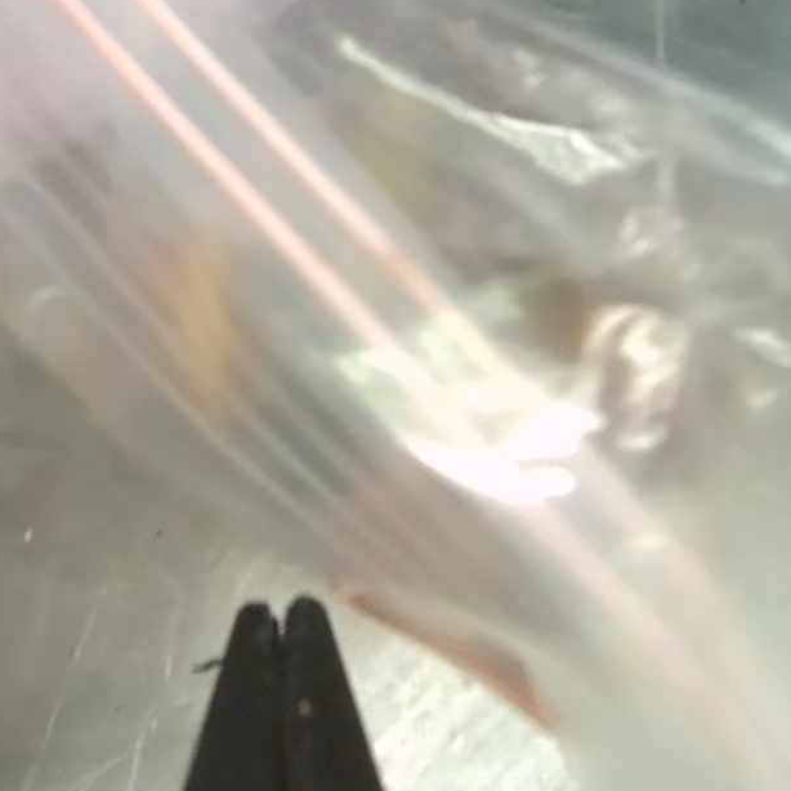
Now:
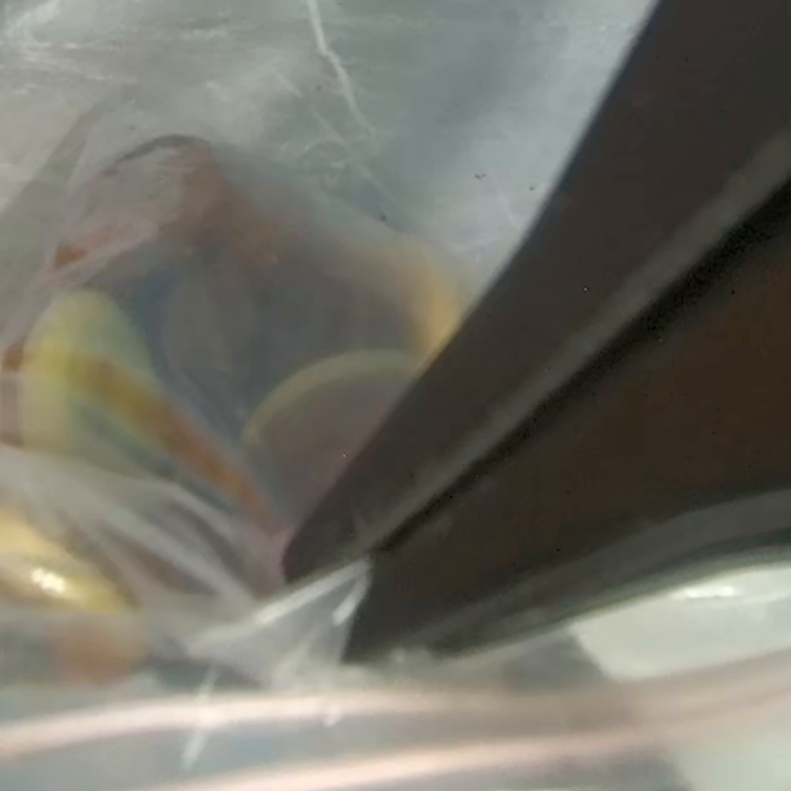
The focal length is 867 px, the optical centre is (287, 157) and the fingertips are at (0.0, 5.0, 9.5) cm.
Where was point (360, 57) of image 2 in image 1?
[690, 78]
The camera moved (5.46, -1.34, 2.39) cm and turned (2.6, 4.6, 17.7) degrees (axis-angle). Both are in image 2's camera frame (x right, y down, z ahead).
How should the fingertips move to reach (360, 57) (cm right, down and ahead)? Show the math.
Match in image 1: (690, 78)
Lens distortion: small
Without the rotation = (690, 78) rotated by (-2.6, -4.6, -17.7) degrees = (572, 15)
Parallax in x = 572 - 360 = 212 px
Pixels from centre = 572 - 287 = 285 px
Depth = (focal length * move right - pixels from centre * move ahead) / parallax = (867 * 5.46 - 285 * 2.39) / 212 = (4733.82 - 681.15) / 212 = 4052.67 / 212 = 19.1 cm
Right of the camera = (x - centre x) * depth / focal length = (360 - 287) * 19.1 / 867 = 1.6 cm
Down from the camera = (y - centre y) * depth / focal length = (57 - 157) * 19.1 / 867 = -2.2 cm
From the fingertips = (right, down, depth) - fingertips = (1.6, -2.2, 19.1) - (0.0, 5.0, 9.5) = (1.6, -7.2, 9.6) cm
Between the fingers? no
